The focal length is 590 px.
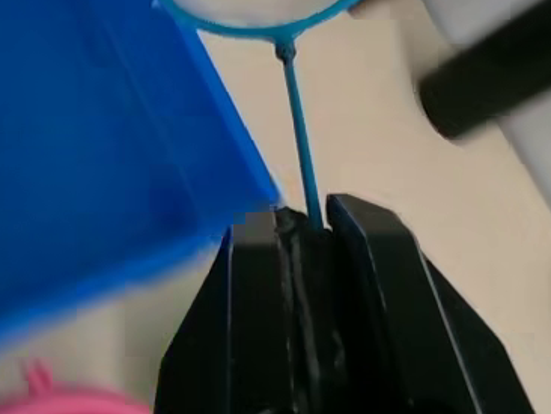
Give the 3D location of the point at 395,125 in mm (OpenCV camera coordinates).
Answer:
(100, -68, 493)

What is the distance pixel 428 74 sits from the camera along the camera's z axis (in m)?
0.55

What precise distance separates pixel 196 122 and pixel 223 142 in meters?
0.02

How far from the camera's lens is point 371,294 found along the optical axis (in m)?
0.07

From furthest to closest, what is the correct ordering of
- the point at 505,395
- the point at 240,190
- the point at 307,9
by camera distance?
the point at 240,190 > the point at 307,9 > the point at 505,395

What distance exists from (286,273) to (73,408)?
0.515ft

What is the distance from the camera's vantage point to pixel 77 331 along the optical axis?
0.837 ft

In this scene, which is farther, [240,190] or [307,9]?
[240,190]

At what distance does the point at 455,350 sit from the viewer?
0.06 meters

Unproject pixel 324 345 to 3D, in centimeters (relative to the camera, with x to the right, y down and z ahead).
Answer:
(0.6, 1.6, 6.8)

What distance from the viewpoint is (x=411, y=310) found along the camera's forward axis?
0.06 meters

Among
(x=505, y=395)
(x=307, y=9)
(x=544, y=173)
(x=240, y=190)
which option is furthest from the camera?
(x=544, y=173)

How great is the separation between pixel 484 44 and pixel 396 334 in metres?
0.51

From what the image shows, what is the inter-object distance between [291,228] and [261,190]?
196 mm

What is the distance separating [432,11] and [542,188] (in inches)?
9.08

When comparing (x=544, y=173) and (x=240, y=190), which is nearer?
(x=240, y=190)

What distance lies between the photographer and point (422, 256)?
0.233 feet

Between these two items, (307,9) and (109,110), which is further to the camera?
(109,110)

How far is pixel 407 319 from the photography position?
0.06 meters

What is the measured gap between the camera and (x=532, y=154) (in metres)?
0.64

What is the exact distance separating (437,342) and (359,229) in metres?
0.02

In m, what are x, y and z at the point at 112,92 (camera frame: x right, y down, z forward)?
(-0.088, -0.061, 0.313)

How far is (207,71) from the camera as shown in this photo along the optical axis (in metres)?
0.28
